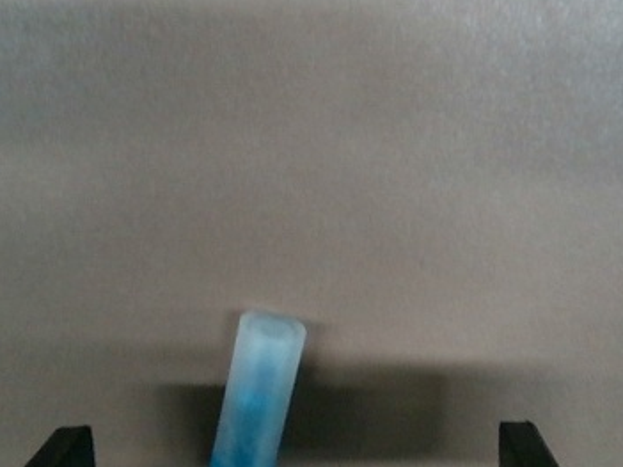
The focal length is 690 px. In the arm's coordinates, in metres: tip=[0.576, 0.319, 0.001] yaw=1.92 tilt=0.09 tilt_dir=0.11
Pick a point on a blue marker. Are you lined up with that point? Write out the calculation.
Blue marker: pixel (270, 341)
Going straight down, the gripper lands at: (298, 430)
Error right in the picture: about -0.006 m
Error up in the picture: about 0.025 m
Picture right, in the arm's axes = (cos(yaw), sin(yaw)) = (cos(1.92), sin(1.92)) = (-0.342, 0.940)
Picture up, in the arm's axes = (-sin(yaw), cos(yaw)) = (-0.940, -0.342)
Move = error right * picture right + error up * picture up = -0.006 * (-0.342, 0.940) + 0.025 * (-0.940, -0.342) = (-0.021, -0.014) m
Target = tip + move = (0.576, 0.319) + (-0.021, -0.014) = (0.555, 0.305) m
Distance to move = sqrt((-0.021)^2 + (-0.014)^2) = 0.025 m
Lined up (within 0.02 m)? 0.025 >= 0.02, so no
